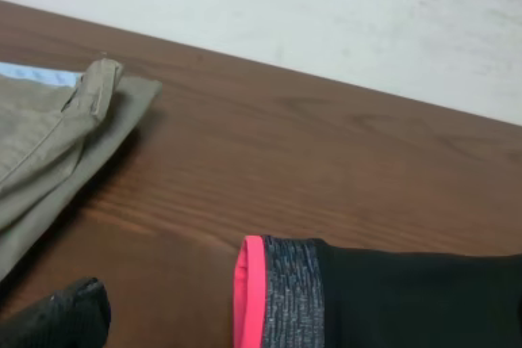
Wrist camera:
How far to the side of the end effector does the black fabric located at (x=423, y=325) lie?
Answer:
0.072 m right
Quick check: fingertips to the black fabric located at (x=423, y=325), along the approach axis, how far?
Answer:
0.140 m
Vertical offset of the black fabric located at (x=423, y=325) w.r.t. gripper axis, gripper frame.
Answer:
0.165 m down
